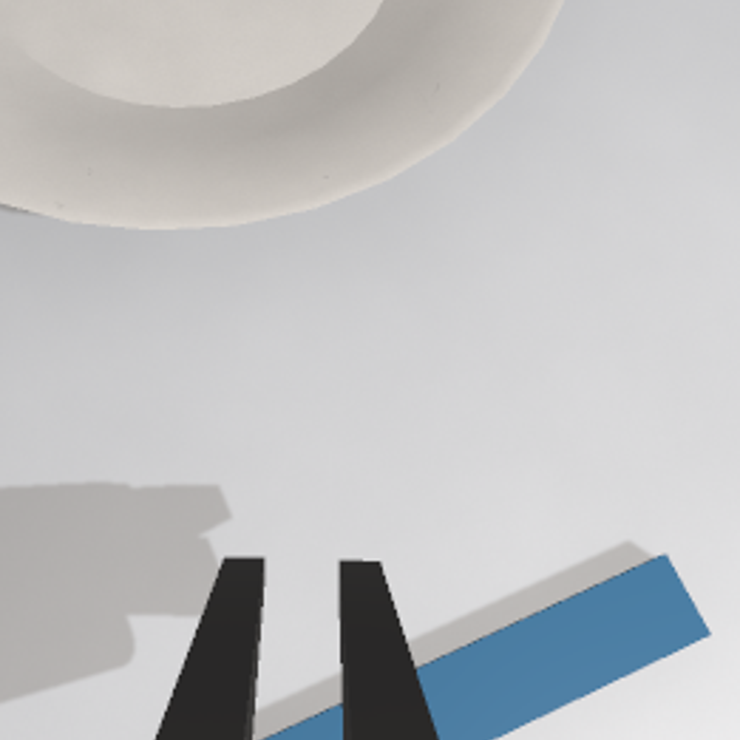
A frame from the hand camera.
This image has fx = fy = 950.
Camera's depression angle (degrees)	71
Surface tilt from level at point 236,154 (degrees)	27
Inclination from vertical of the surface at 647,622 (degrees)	90
